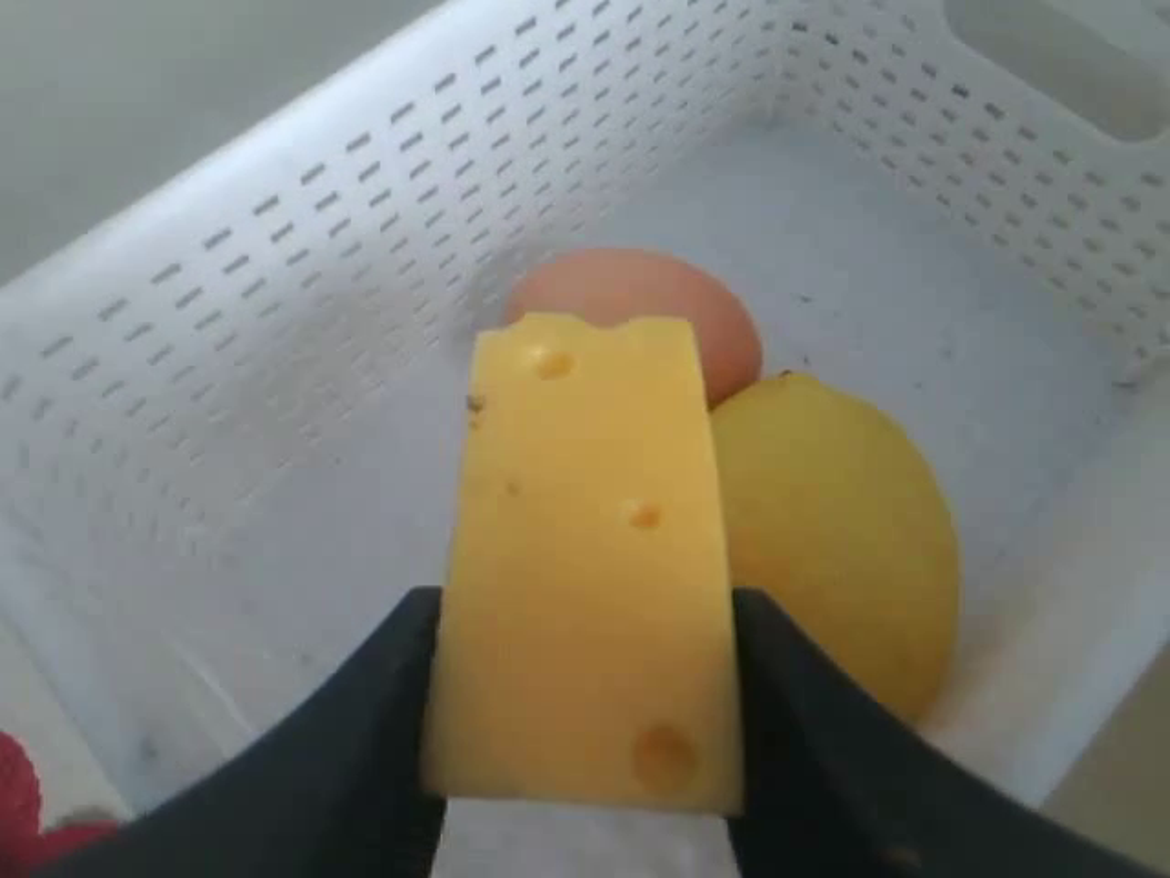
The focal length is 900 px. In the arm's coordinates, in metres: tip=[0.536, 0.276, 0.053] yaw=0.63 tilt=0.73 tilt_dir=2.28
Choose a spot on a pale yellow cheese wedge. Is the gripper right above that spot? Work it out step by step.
Pale yellow cheese wedge: at (587, 681)
Spot straight below the gripper: (593, 656)
Offset right in the image ~ 0.000 m
Offset up in the image ~ -0.005 m
Image right, in the arm's axes = (cos(yaw), sin(yaw)) = (cos(0.63), sin(0.63)) = (0.808, 0.589)
Image up, in the arm's axes = (-sin(yaw), cos(yaw)) = (-0.589, 0.808)
Move = offset right * image right + offset up * image up = 0.000 * (0.808, 0.589) + (-0.005) * (-0.589, 0.808) = (0.003, -0.004) m
New position = tip + move = (0.536, 0.276) + (0.003, -0.004) = (0.539, 0.272) m
Distance to move = sqrt(0.003**2 + (-0.004)**2) = 0.005 m
Lined up (within 0.02 m)? 0.005 < 0.02, so yes
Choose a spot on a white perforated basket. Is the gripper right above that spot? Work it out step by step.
White perforated basket: at (233, 370)
Spot straight below the gripper: (593, 656)
Offset right in the image ~ -0.071 m
Offset up in the image ~ 0.057 m
Image right, in the arm's axes = (cos(yaw), sin(yaw)) = (cos(0.63), sin(0.63)) = (0.808, 0.589)
Image up, in the arm's axes = (-sin(yaw), cos(yaw)) = (-0.589, 0.808)
Move = offset right * image right + offset up * image up = -0.071 * (0.808, 0.589) + 0.057 * (-0.589, 0.808) = (-0.091, 0.004) m
New position = tip + move = (0.536, 0.276) + (-0.091, 0.004) = (0.445, 0.280) m
Distance to move = sqrt((-0.091)**2 + 0.004**2) = 0.091 m
Lined up (within 0.02 m)? 0.091 >= 0.02, so no
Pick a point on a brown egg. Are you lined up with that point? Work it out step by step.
Brown egg: at (607, 288)
Spot straight below the gripper: (593, 656)
Offset right in the image ~ 0.001 m
Offset up in the image ~ 0.082 m
Image right, in the arm's axes = (cos(yaw), sin(yaw)) = (cos(0.63), sin(0.63)) = (0.808, 0.589)
Image up, in the arm's axes = (-sin(yaw), cos(yaw)) = (-0.589, 0.808)
Move = offset right * image right + offset up * image up = 0.001 * (0.808, 0.589) + 0.082 * (-0.589, 0.808) = (-0.047, 0.067) m
New position = tip + move = (0.536, 0.276) + (-0.047, 0.067) = (0.489, 0.343) m
Distance to move = sqrt((-0.047)**2 + 0.067**2) = 0.082 m
Lined up (within 0.02 m)? 0.082 >= 0.02, so no
